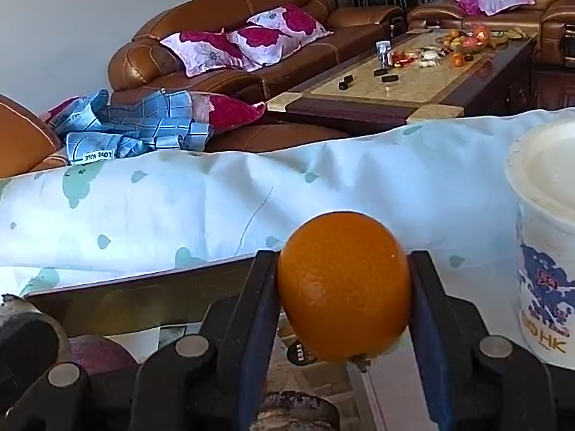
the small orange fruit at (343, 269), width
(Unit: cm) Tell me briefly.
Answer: Edge to edge, the small orange fruit at (343, 269) spans 3.2 cm.
